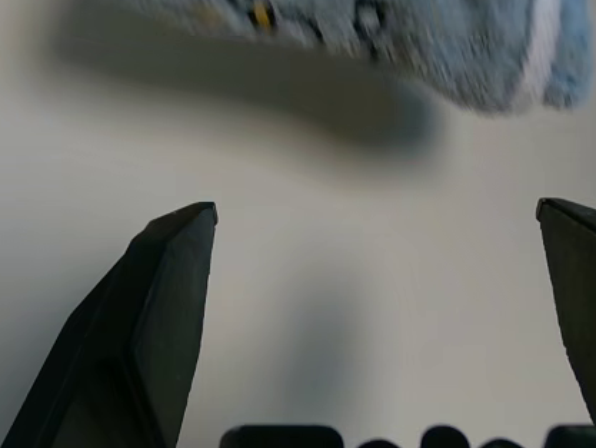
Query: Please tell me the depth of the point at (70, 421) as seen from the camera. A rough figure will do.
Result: 3 in
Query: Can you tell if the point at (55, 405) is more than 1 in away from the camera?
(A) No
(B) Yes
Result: (B) Yes
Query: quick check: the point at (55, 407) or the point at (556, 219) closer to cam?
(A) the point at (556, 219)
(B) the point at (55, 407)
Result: (B) the point at (55, 407)
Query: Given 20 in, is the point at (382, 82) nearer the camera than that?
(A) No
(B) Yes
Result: (B) Yes
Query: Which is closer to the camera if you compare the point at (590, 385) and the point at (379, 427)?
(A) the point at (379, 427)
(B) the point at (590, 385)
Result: (B) the point at (590, 385)
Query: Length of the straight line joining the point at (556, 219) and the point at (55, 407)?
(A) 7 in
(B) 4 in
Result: (B) 4 in
